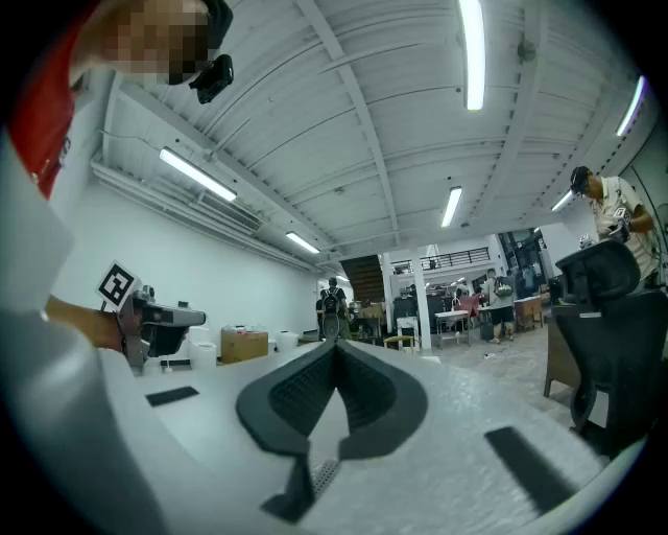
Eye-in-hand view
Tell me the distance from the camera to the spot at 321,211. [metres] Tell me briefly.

Looks like 3.04 metres.

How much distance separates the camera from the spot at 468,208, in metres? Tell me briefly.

Estimated at 2.76 metres.

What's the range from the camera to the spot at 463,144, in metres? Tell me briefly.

About 1.45 metres from the camera.

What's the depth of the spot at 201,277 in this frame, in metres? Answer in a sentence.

Its depth is about 2.62 metres.

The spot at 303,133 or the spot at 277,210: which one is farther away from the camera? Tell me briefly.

The spot at 277,210.

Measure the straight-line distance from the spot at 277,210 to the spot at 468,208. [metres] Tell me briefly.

approx 4.05 metres

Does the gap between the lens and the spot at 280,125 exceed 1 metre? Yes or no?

Yes

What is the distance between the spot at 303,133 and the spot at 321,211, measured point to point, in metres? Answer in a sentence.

I get 1.62 metres.

